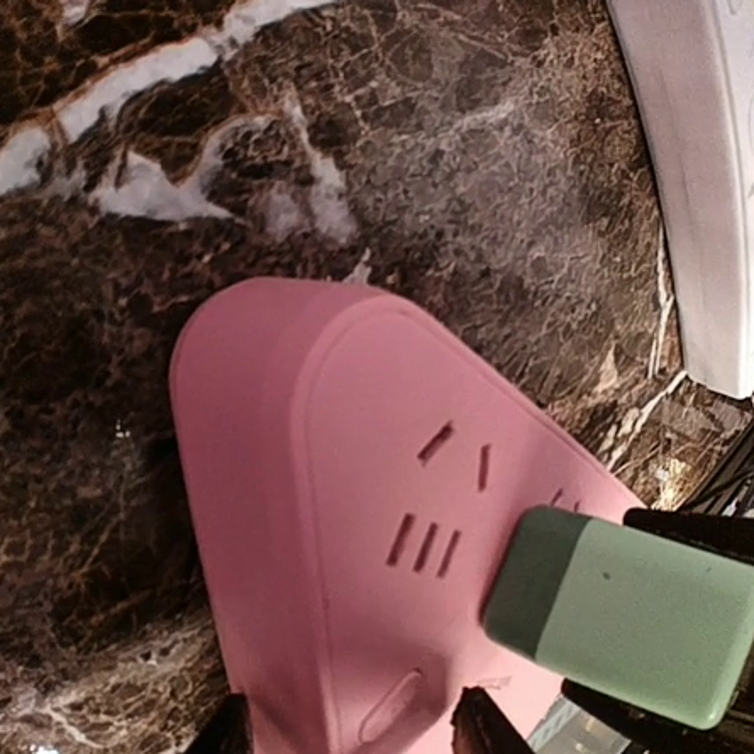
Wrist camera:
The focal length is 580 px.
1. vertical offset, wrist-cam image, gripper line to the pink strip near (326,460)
The pink strip near (326,460) is 2.2 inches up.
